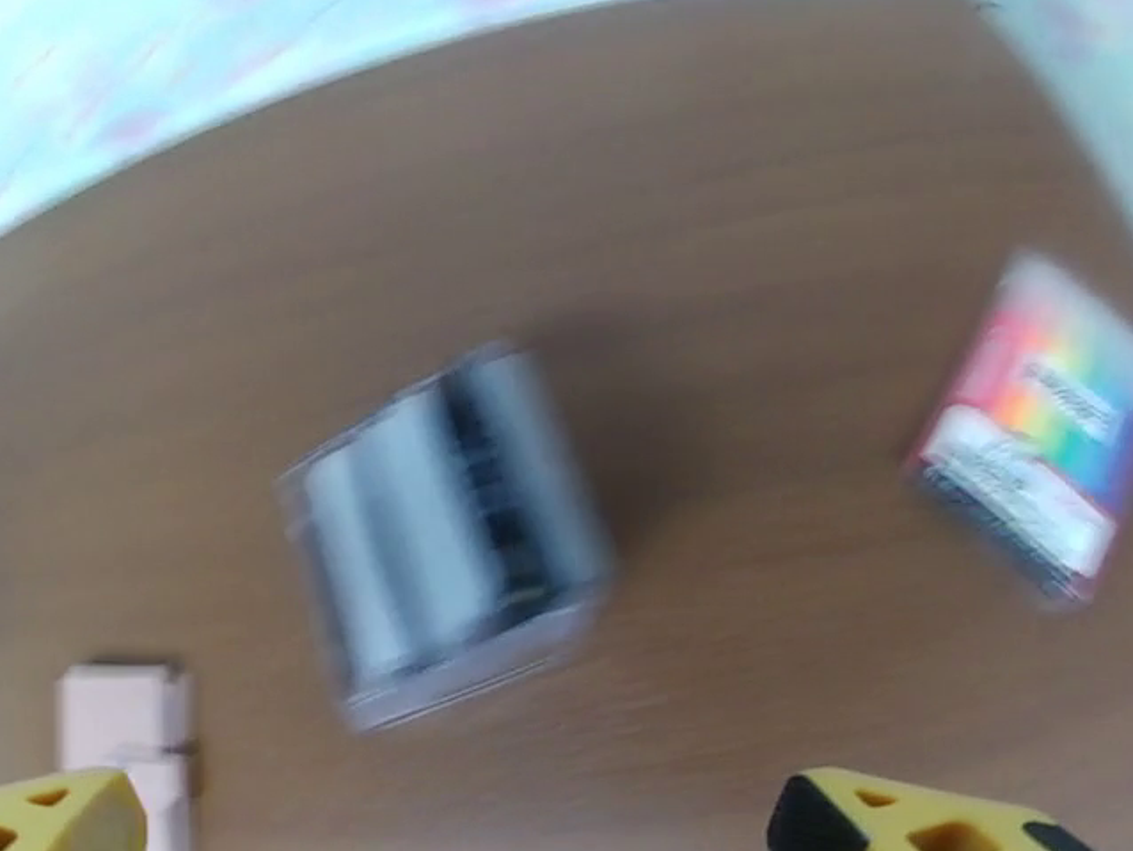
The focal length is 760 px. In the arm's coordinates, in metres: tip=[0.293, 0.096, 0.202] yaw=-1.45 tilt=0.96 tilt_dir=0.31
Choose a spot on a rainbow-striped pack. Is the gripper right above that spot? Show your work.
Rainbow-striped pack: at (1041, 429)
Spot straight below the gripper: (633, 777)
Offset right in the picture ≈ 0.189 m
Offset up in the picture ≈ 0.111 m
Picture right, in the arm's axes = (cos(yaw), sin(yaw)) = (cos(-1.45), sin(-1.45)) = (0.121, -0.993)
Picture up, in the arm's axes = (-sin(yaw), cos(yaw)) = (0.993, 0.121)
Move = offset right × picture right + offset up × picture up = 0.189 × (0.121, -0.993) + 0.111 × (0.993, 0.121) = (0.133, -0.174) m
Goal = tip + move = (0.293, 0.096) + (0.133, -0.174) = (0.426, -0.078) m
Distance to move = √(0.133² + (-0.174)²) = 0.219 m
Lined up (within 0.02 m)? 0.219 ≥ 0.02, so no
